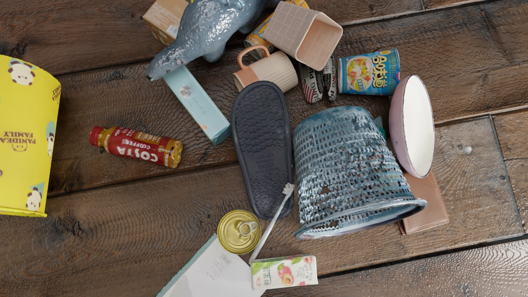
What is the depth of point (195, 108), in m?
0.726
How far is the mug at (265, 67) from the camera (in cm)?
74.8
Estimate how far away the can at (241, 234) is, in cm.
69.6
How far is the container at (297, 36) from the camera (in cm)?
71.3
